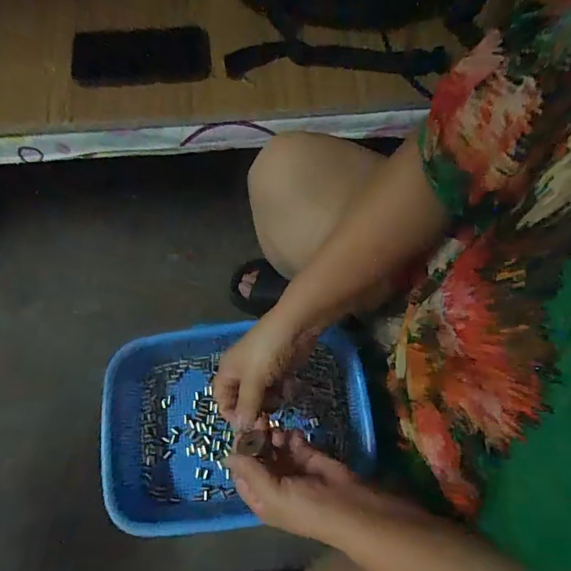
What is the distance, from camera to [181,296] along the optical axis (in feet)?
3.104

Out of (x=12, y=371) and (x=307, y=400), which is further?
(x=12, y=371)

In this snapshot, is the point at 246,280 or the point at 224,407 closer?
the point at 224,407

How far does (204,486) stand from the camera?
52.9 cm

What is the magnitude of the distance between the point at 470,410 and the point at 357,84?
422 millimetres

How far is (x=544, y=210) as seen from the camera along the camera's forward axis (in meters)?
0.249

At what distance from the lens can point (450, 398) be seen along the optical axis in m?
0.383

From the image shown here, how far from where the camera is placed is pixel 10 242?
84.2 cm

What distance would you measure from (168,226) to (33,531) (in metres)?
0.599

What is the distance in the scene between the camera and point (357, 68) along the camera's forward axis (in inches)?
22.21

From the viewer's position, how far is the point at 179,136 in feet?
1.820

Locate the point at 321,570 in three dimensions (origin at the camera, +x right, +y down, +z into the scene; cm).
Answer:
(3.5, 27.7, 43.7)

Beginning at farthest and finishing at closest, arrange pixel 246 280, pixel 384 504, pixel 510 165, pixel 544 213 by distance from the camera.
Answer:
pixel 246 280 > pixel 384 504 > pixel 510 165 > pixel 544 213

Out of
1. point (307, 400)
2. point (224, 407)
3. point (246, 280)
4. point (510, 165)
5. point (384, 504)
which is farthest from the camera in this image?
point (246, 280)

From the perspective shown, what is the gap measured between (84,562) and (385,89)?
0.911m

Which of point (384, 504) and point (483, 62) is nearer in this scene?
point (483, 62)

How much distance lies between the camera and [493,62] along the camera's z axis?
312mm

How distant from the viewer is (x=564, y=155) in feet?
0.784

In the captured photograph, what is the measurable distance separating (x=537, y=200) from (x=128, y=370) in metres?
0.489

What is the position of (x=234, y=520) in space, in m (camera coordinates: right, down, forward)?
(-0.053, 0.241, 0.462)

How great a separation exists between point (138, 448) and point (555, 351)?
472 millimetres

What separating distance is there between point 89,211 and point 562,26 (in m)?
0.789

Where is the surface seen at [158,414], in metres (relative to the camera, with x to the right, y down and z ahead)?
(-0.158, 0.160, 0.556)
